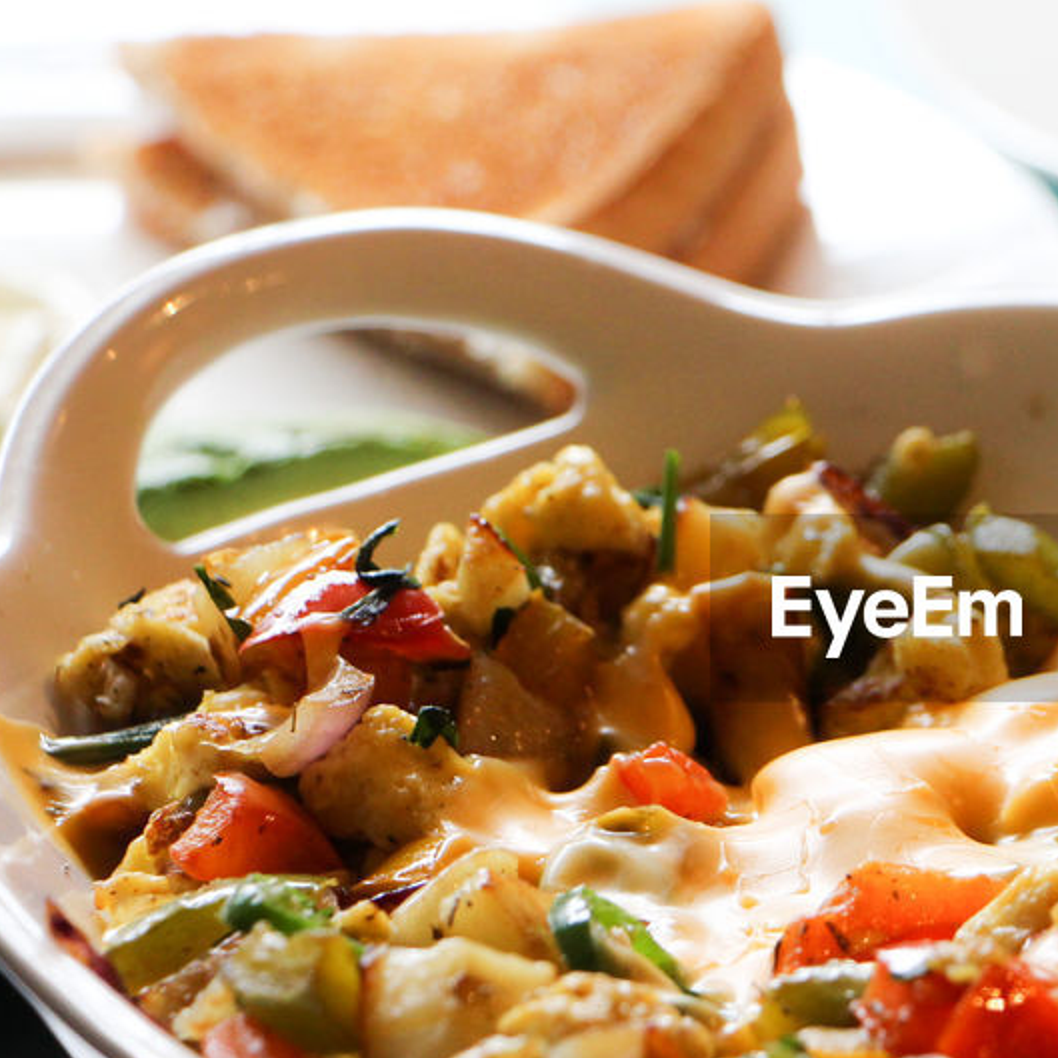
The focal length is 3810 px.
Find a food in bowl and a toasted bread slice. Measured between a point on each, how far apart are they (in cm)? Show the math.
Food in bowl: pixel (1051, 915), depth ≈ 36.2 cm
Toasted bread slice: pixel (487, 129), depth ≈ 64.2 cm
Offset in the image plane ≈ 14.7 cm
Depth offset = 64.2 − 36.2 = 28.0 cm
Distance = √(offset in the image plane² + depth offset²) = √(14.7² + 28.0²) = 31.6 cm
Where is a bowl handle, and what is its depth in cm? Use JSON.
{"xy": [337, 289], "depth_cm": 44.4}
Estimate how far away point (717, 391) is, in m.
0.47
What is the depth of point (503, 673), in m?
0.41
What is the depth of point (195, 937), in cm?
36.5
